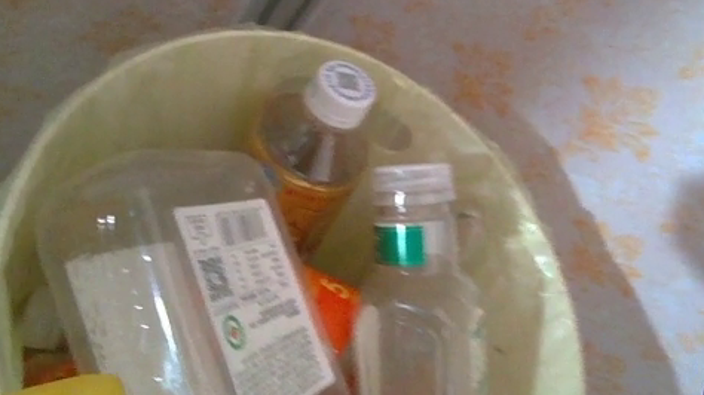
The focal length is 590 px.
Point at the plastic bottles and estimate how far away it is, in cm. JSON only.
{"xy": [410, 366], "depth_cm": 27.7}
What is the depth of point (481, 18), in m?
0.380
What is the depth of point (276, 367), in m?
0.213
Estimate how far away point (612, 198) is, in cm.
36.3
